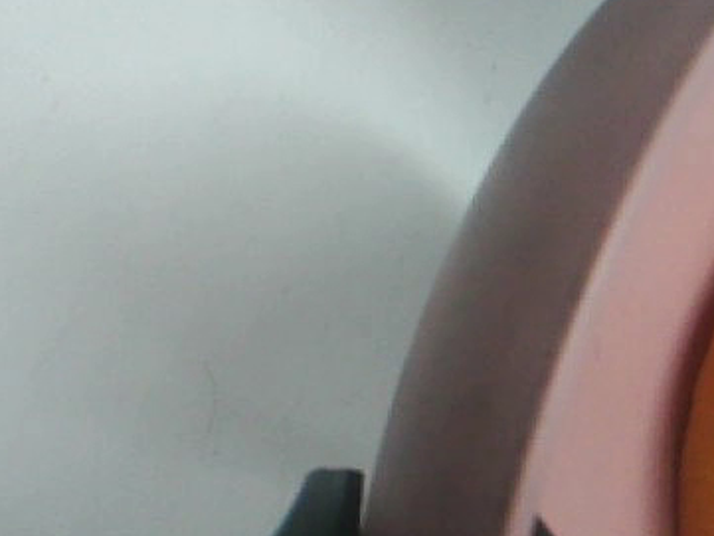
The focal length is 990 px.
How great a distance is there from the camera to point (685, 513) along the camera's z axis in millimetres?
153

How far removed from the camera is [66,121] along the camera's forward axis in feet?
0.74

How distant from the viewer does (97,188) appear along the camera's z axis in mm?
235

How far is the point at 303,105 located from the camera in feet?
0.90

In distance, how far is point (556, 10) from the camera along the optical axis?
13.69 inches

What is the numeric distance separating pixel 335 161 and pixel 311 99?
20mm

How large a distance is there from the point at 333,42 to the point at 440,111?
0.165ft

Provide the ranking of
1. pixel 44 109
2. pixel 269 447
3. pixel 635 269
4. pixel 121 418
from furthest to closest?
pixel 269 447 > pixel 121 418 > pixel 44 109 > pixel 635 269

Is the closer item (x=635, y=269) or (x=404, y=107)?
(x=635, y=269)

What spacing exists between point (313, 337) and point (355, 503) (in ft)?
0.61

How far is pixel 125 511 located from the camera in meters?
0.25

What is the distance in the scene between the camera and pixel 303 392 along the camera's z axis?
0.953ft

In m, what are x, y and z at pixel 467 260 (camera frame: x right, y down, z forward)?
(0.010, -0.001, 0.088)

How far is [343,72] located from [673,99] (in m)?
0.21

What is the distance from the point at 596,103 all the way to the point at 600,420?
6.4 centimetres

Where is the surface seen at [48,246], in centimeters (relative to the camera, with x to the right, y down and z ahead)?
(-7.0, -0.5, 22.9)

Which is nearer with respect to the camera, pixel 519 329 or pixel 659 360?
pixel 519 329

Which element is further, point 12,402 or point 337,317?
point 337,317

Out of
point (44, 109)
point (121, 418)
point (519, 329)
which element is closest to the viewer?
point (519, 329)

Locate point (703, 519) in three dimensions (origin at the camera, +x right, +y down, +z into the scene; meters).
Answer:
(0.054, 0.039, 0.150)

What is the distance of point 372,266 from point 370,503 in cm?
21.3

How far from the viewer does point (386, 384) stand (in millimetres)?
316

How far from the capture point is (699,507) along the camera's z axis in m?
0.15
